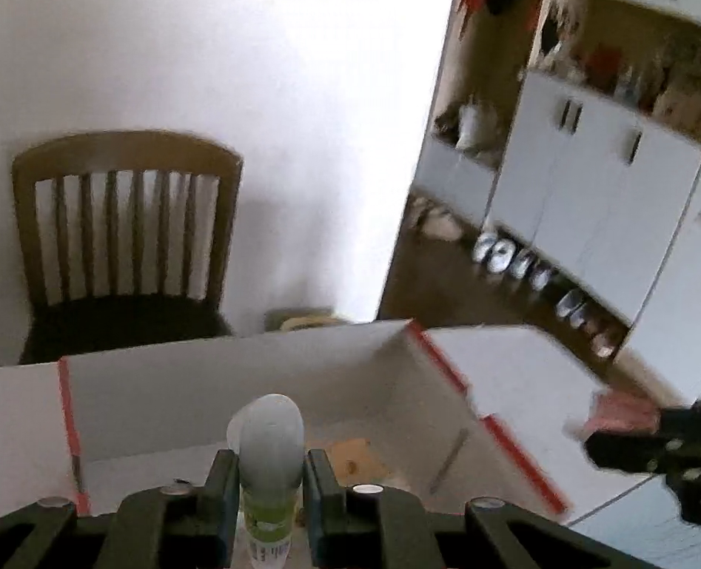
Give me the depth of point column 109, row 278.
approx. 110.4 cm
How much distance separates the camera from point column 463, row 272?
approx. 261.0 cm
If I'm looking through this camera, how far away is point column 437, row 184?
approx. 310.2 cm
Camera distance of point column 614, row 534?
approx. 43.4 cm
Which has the lower depth value, point column 404, row 290 or point column 109, row 107?
point column 109, row 107
